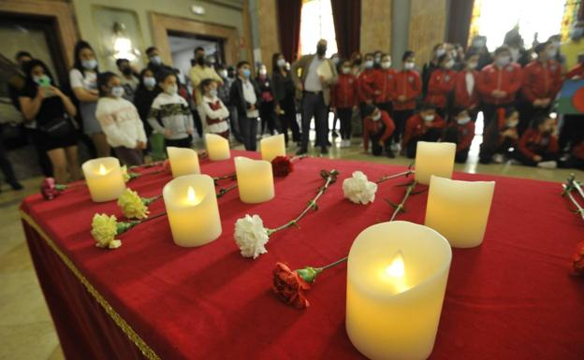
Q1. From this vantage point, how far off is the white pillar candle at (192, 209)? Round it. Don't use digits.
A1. Forty-five centimetres

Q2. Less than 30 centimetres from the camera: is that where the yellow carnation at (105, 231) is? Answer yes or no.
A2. No

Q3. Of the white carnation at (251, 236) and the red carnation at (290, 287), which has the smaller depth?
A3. The red carnation

